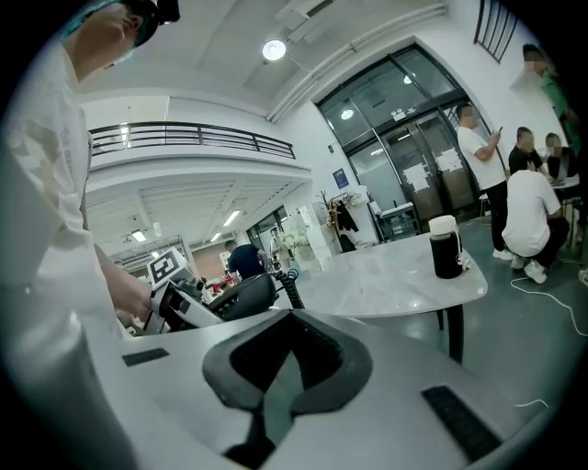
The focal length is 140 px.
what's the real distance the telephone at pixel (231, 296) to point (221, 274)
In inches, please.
192.9 inches
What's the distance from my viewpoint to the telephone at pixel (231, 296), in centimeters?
20.8 centimeters
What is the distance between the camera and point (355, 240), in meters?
3.197 meters
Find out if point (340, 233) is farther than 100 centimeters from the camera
yes
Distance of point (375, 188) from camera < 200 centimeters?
no
